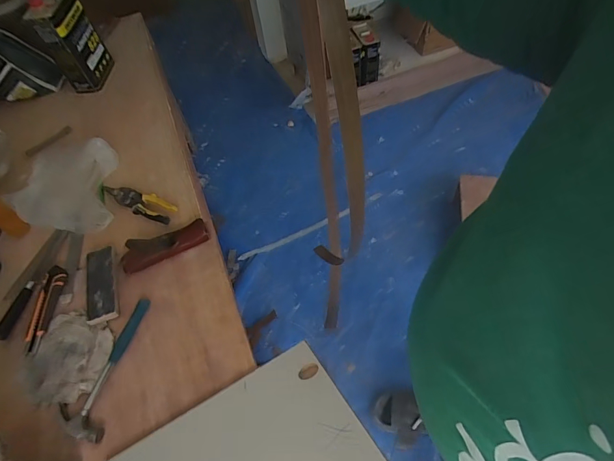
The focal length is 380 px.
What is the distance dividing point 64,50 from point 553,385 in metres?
1.395

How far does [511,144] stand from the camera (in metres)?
1.738

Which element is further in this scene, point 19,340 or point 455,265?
point 19,340

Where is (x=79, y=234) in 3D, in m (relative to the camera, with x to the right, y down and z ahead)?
(-0.522, 0.009, 0.886)

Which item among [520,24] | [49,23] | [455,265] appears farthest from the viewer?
[49,23]

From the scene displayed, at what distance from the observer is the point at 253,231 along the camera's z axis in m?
1.650

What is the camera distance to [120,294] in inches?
32.10

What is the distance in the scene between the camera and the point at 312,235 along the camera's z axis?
159.6 cm

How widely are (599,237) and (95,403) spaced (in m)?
0.803

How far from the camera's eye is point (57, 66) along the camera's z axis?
3.922 ft

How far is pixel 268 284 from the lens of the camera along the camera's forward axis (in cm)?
150.3

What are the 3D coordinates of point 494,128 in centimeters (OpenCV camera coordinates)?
(87.5, -47.4, 178.3)

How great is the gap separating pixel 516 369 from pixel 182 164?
3.161 feet

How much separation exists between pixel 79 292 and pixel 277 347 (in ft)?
2.281

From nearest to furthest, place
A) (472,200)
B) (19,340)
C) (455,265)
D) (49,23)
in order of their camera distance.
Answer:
(455,265) < (19,340) < (49,23) < (472,200)

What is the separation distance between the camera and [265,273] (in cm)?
152.6

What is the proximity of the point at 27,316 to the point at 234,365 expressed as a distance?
18.61 inches

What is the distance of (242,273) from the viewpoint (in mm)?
1548

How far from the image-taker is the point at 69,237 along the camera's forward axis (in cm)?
87.9

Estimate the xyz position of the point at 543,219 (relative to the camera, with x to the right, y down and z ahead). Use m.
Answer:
(0.133, -0.006, 0.215)

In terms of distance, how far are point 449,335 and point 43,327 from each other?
0.827 meters

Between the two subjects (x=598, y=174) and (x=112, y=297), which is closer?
(x=598, y=174)
